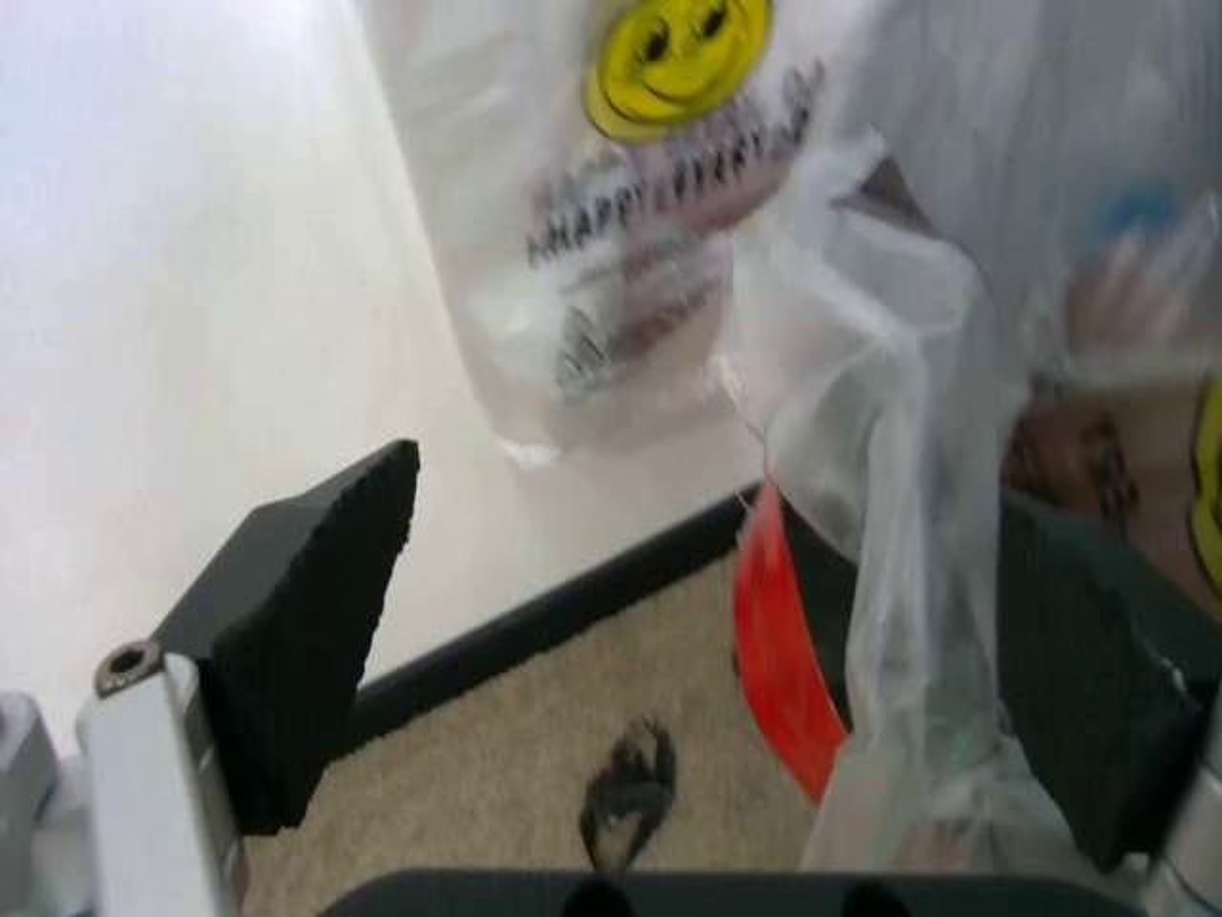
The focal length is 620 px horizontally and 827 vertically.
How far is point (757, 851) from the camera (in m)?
0.454
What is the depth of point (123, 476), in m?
0.400
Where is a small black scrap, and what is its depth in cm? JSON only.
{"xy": [631, 797], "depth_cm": 49.8}
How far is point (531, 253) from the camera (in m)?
0.393
